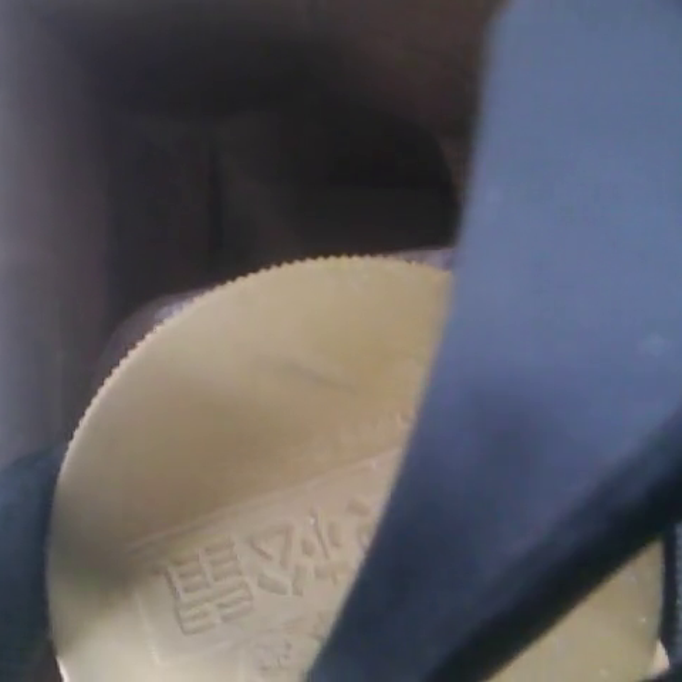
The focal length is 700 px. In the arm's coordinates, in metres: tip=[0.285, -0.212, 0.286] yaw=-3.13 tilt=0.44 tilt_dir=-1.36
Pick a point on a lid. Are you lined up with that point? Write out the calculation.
Lid: at (250, 428)
Spot straight below the gripper: (357, 495)
Gap right in the picture: about -0.012 m
Gap up in the picture: about 0.013 m
Picture right, in the arm's axes = (cos(yaw), sin(yaw)) = (cos(-3.13), sin(-3.13)) = (-1.000, -0.012)
Picture up, in the arm's axes = (-sin(yaw), cos(yaw)) = (0.012, -1.000)
Move = gap right * picture right + gap up * picture up = -0.012 * (-1.000, -0.012) + 0.013 * (0.012, -1.000) = (0.012, -0.013) m
Goal = tip + move = (0.285, -0.212) + (0.012, -0.013) = (0.297, -0.225) m
Distance to move = sqrt(0.012^2 + (-0.013)^2) = 0.018 m
Lined up (within 0.02 m)? 0.018 < 0.02, so yes
